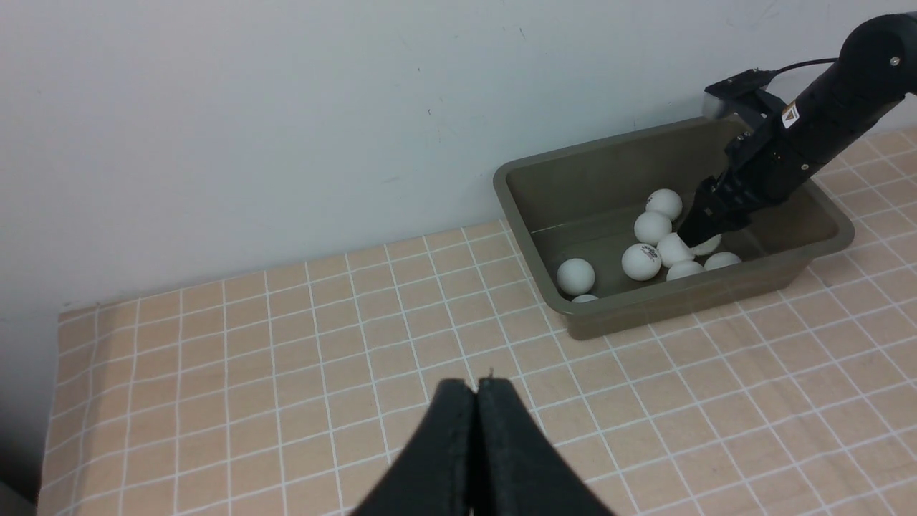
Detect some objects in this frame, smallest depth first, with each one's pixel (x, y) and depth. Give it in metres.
- white ball: [575, 276]; 0.683 m
- white ball: [640, 261]; 0.689 m
- white ball: [650, 228]; 0.724 m
- white ball: [666, 202]; 0.747 m

